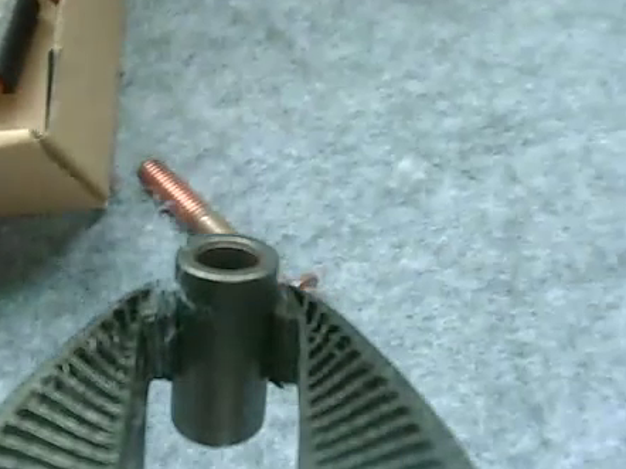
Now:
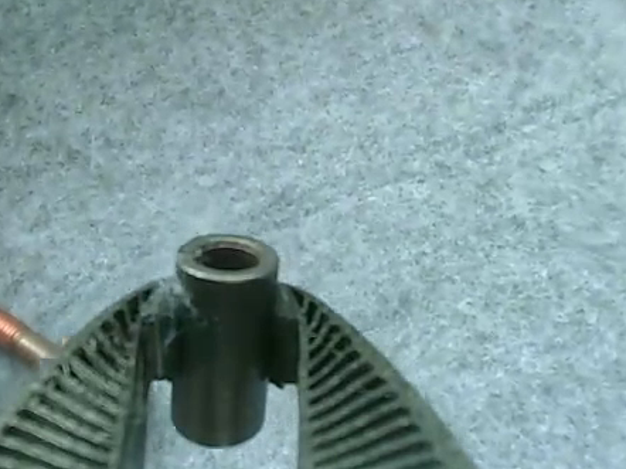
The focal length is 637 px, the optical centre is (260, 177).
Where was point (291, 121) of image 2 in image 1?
[523, 38]
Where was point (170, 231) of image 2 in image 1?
[369, 134]
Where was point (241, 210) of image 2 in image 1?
[451, 126]
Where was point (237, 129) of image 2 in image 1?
[459, 37]
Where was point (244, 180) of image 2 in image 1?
[459, 94]
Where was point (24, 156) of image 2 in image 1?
[223, 25]
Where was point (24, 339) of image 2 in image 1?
[205, 214]
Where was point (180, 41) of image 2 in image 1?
out of view
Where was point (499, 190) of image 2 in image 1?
out of view
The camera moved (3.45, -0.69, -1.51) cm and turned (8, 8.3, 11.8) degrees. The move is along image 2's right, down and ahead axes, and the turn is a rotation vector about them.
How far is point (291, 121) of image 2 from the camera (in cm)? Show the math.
In image 1: (523, 38)
Lens distortion: small
Without the rotation = (523, 38) rotated by (-8, -8.3, -11.8) degrees = (394, 95)
Parallax in x = 394 - 291 = 103 px
Pixels from centre = 394 - 260 = 134 px
Depth = (focal length × move right - pixels from centre × move ahead) / parallax = (637 × 3.45 - 134 × (-1.51)) / 103 = (2197.65 - (-202.34)) / 103 = 2399.99 / 103 = 23.3 cm
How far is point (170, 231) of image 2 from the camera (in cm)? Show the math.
In image 1: (369, 134)
Lens distortion: small
Without the rotation = (369, 134) rotated by (-8, -8.3, -11.8) degrees = (274, 211)
Parallax in x = 274 - 170 = 104 px
Pixels from centre = 274 - 260 = 14 px
Depth = (focal length × move right - pixels from centre × move ahead) / parallax = (637 × 3.45 - 14 × (-1.51)) / 104 = (2197.65 - (-21.14)) / 104 = 2218.79 / 104 = 21.3 cm
